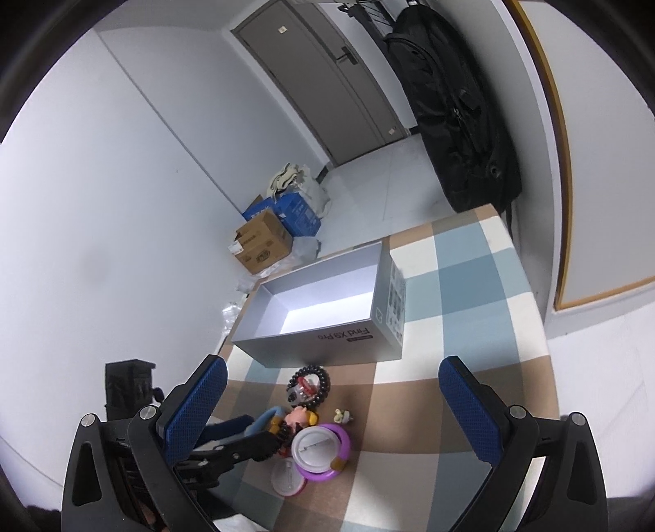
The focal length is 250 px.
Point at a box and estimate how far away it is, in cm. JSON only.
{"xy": [335, 311], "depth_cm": 30.7}
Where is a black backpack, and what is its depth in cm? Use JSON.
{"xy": [467, 141], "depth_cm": 32.9}
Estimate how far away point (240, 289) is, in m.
1.300
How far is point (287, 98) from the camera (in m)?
1.971
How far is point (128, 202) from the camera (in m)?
0.816
